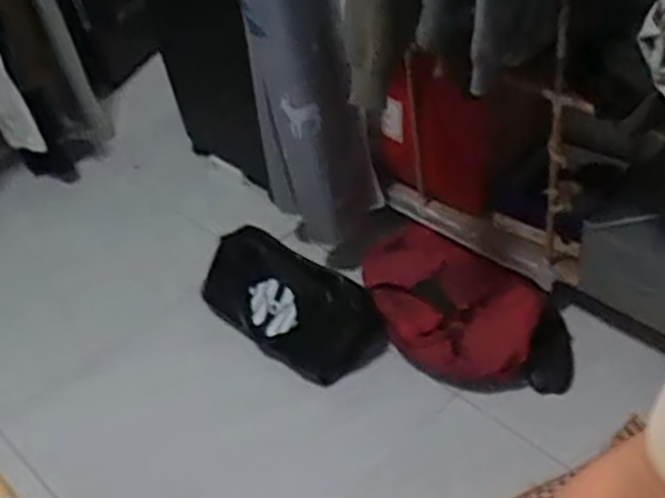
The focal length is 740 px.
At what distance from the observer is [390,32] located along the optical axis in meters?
1.428

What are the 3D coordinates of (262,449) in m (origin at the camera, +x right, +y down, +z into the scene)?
(-0.171, 0.494, 1.821)

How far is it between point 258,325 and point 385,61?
0.798m

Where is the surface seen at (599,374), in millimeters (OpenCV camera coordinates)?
(635, 300, 1738)

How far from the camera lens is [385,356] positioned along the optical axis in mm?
1850

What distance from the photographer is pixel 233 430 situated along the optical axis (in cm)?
186.4

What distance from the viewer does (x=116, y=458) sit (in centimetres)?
185.1

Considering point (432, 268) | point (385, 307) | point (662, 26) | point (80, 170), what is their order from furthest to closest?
point (80, 170) > point (432, 268) > point (385, 307) > point (662, 26)

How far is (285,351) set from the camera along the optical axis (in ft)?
6.125

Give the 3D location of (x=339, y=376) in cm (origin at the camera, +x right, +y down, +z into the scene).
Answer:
(1.8, 32.2, 185.9)

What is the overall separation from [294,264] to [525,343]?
60.3 centimetres

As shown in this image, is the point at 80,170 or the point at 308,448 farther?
the point at 80,170

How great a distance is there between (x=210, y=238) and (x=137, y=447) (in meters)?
0.912

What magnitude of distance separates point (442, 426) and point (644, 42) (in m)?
0.945

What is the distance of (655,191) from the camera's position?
5.446ft

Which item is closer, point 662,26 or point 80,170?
point 662,26

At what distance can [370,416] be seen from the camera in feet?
5.834

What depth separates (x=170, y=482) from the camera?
1783 mm

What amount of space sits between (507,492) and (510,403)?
0.207m

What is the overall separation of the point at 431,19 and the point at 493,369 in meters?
0.854

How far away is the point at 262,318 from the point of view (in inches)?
74.63

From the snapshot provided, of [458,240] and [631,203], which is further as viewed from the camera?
[458,240]

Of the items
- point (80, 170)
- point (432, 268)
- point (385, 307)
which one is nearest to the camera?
point (385, 307)
